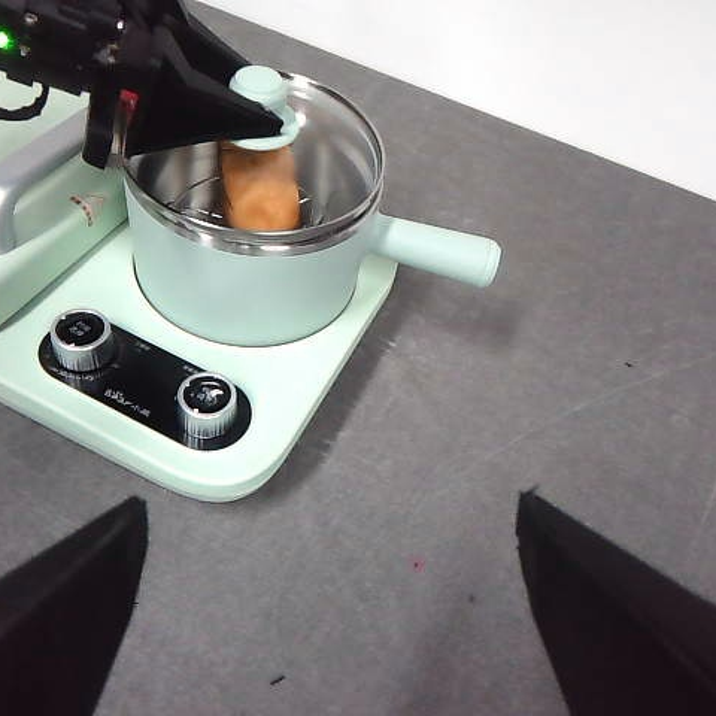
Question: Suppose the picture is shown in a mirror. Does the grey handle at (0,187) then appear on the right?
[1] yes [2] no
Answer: 1

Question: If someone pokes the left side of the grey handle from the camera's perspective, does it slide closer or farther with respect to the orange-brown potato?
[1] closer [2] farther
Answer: 1

